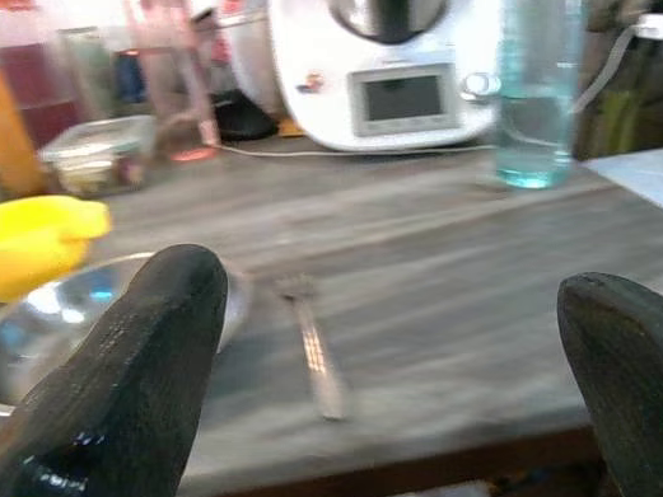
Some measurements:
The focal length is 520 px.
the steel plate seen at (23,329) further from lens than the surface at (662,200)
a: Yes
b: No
b: No
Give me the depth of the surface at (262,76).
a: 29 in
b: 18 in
a: 29 in
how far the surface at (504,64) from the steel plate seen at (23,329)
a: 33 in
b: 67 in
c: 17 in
c: 17 in
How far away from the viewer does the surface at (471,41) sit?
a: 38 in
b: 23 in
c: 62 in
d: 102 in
b: 23 in
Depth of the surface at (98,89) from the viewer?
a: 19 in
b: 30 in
b: 30 in
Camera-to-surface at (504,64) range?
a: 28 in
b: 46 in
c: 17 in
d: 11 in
c: 17 in
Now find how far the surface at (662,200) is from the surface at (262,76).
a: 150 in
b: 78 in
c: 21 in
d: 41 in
c: 21 in
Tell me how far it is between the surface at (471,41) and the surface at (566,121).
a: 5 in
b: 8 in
b: 8 in
